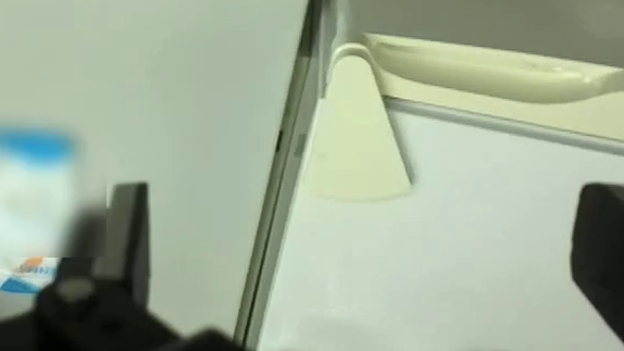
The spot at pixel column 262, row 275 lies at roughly 83.5 cm from the camera.
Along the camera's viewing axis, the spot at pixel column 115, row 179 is 78.7 cm out.
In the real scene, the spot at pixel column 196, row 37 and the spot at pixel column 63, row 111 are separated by 15.7 cm, point to point.
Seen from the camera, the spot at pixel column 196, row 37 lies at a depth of 69.8 cm.
